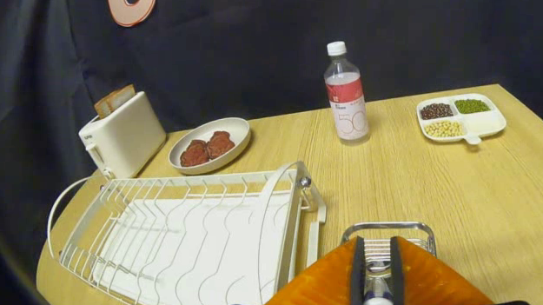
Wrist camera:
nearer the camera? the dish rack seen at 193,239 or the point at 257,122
The dish rack seen at 193,239 is closest.
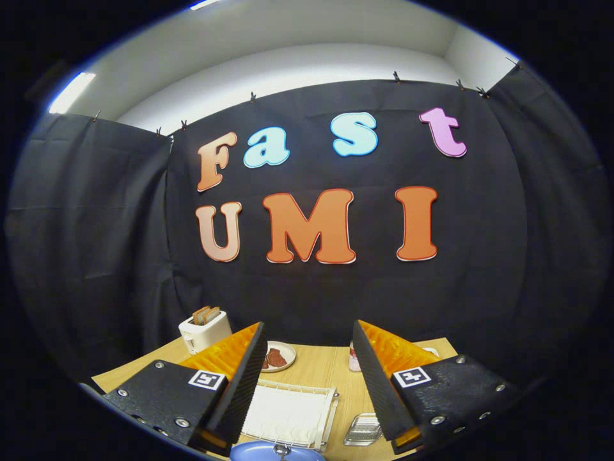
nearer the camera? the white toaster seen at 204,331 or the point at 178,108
The white toaster seen at 204,331 is closest.
